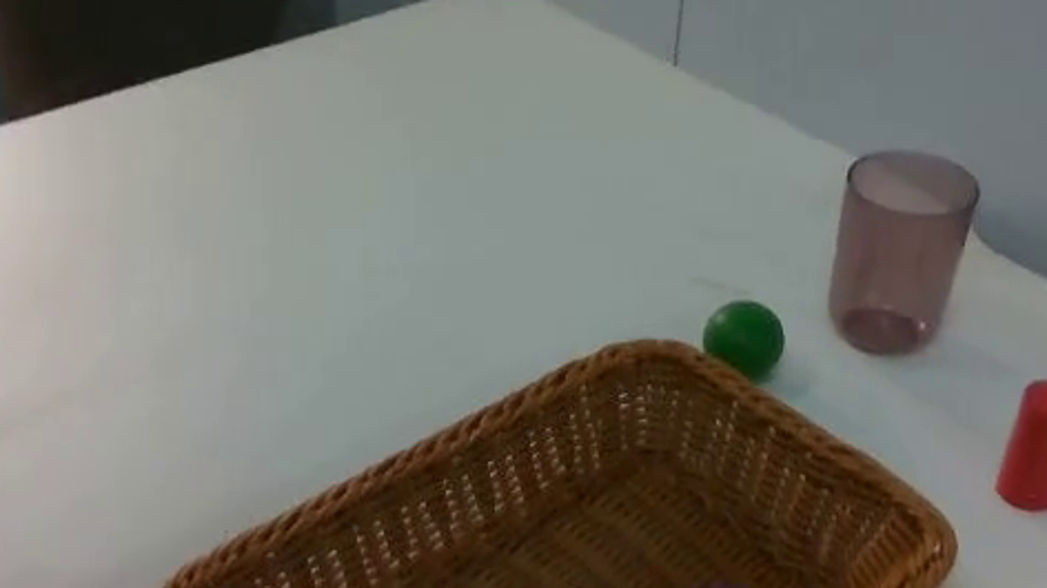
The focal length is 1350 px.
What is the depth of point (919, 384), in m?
0.75
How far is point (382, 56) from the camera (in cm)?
107.5
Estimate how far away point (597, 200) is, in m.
0.90
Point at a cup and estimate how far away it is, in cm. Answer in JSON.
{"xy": [906, 218], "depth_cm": 70.9}
